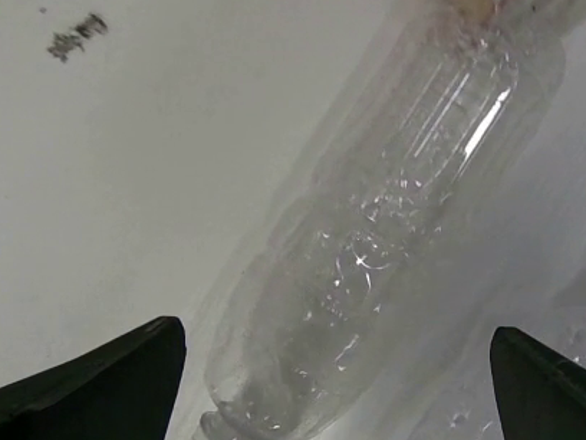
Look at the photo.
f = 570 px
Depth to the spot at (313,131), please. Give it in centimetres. 25.8 cm
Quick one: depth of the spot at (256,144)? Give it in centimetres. 26.2 cm
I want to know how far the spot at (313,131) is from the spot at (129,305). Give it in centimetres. 11.4 cm
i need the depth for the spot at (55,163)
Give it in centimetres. 27.7 cm
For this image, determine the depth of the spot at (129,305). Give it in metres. 0.260 m
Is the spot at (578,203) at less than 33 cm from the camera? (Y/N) Y
